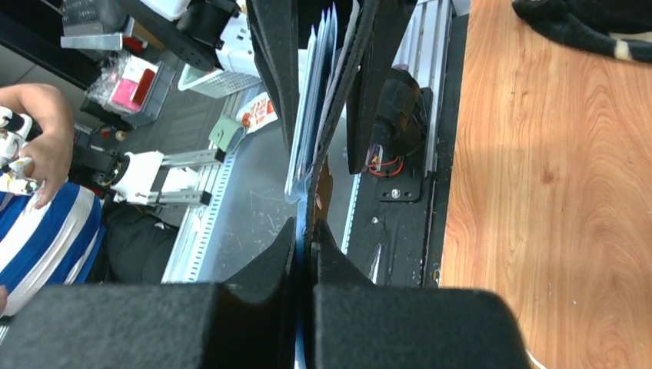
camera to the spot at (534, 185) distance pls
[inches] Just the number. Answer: 15.8
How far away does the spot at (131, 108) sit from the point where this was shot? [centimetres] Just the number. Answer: 315.8
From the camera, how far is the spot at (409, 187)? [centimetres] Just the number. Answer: 48.8
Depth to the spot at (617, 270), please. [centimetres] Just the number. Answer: 33.0
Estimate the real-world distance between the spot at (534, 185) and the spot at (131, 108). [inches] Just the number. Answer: 139.3
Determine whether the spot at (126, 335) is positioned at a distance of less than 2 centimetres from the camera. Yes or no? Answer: no
